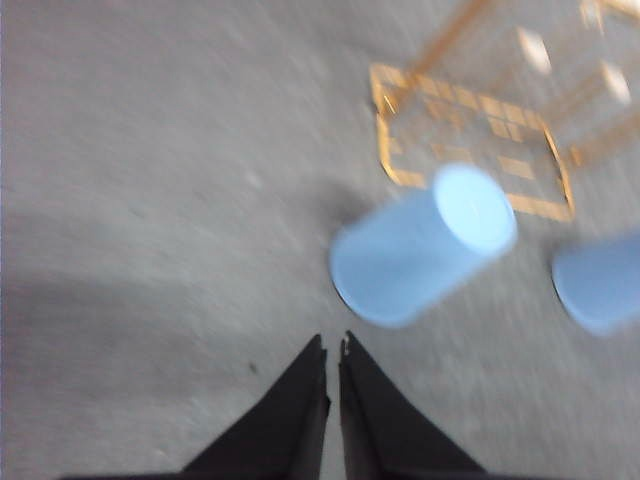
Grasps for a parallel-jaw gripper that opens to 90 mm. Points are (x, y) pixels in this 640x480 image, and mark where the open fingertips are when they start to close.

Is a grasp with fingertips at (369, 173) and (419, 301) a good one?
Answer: No

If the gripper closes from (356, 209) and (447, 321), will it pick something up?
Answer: No

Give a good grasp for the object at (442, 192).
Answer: [[399, 182], [483, 286]]

